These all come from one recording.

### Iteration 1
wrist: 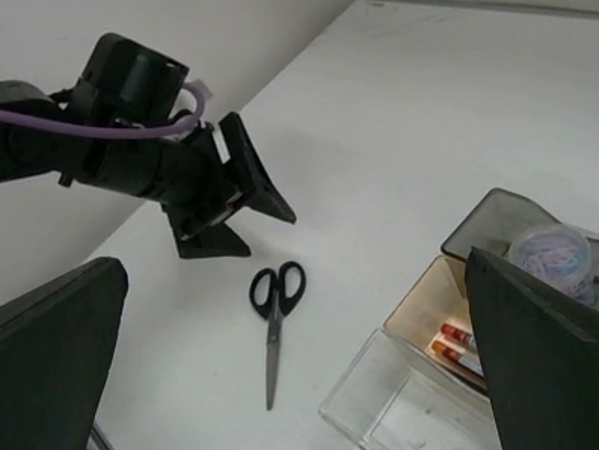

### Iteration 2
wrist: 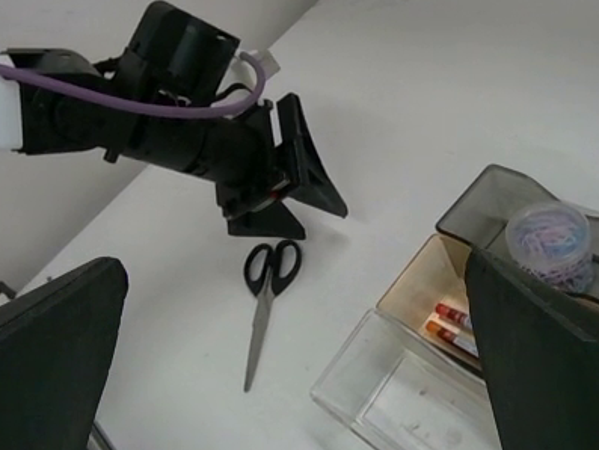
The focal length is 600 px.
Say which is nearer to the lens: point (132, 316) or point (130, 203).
Point (132, 316) is closer to the camera.

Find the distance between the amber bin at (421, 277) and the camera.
Its depth is about 18.5 inches.

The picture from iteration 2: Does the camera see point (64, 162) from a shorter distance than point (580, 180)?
No.

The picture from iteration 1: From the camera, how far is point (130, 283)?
The depth is 29.3 inches.

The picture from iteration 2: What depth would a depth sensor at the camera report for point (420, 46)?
I'd estimate 28.8 inches.

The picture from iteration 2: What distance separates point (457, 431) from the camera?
About 17.0 inches.

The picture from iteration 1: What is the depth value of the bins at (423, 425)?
Looks like 18.4 inches.

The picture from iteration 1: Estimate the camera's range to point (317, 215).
26.5 inches or so.

